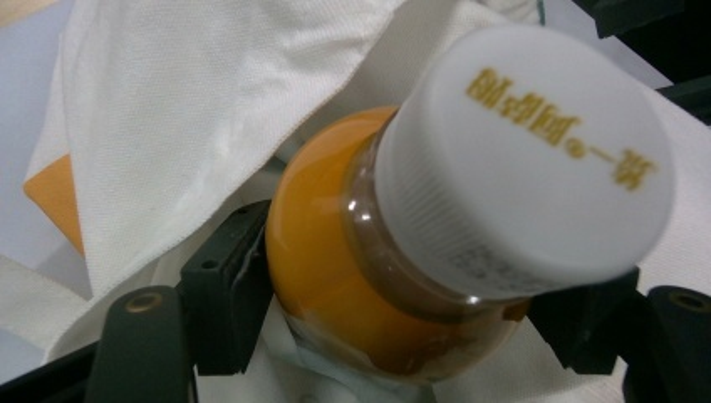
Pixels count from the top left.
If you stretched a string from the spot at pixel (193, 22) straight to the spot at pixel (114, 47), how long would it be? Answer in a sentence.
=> The distance is about 27 millimeters.
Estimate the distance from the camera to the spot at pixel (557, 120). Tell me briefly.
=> 42 millimeters or so.
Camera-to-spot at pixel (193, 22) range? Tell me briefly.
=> 99 millimeters from the camera.
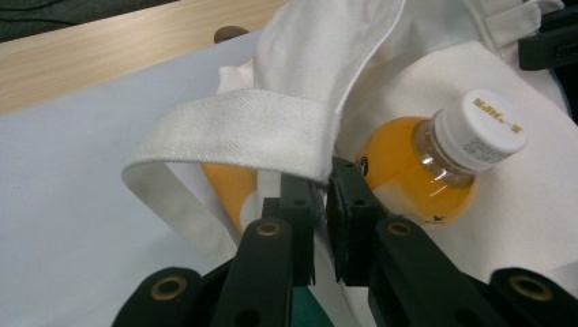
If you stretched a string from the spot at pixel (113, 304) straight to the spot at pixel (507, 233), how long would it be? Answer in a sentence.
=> The distance is about 253 millimeters.
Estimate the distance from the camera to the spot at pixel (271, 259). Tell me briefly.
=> 61 millimeters or so.
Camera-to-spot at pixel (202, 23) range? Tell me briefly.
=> 354 millimeters from the camera.
